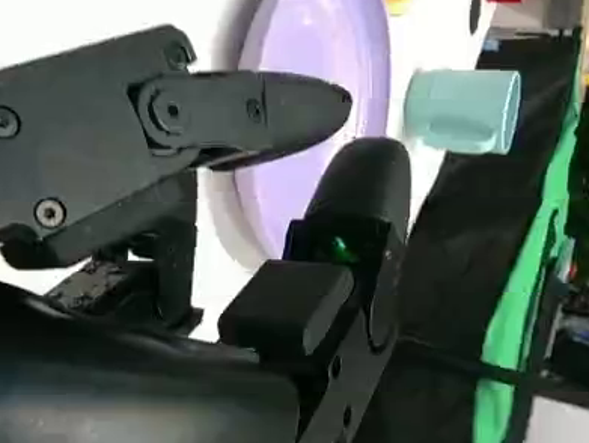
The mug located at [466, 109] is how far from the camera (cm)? 54.1 centimeters
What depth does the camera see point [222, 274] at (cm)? 33.4 centimeters
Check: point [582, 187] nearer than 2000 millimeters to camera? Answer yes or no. no
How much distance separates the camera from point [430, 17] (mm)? 590 millimeters
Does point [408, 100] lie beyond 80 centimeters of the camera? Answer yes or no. no
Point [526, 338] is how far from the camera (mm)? 1154 millimeters
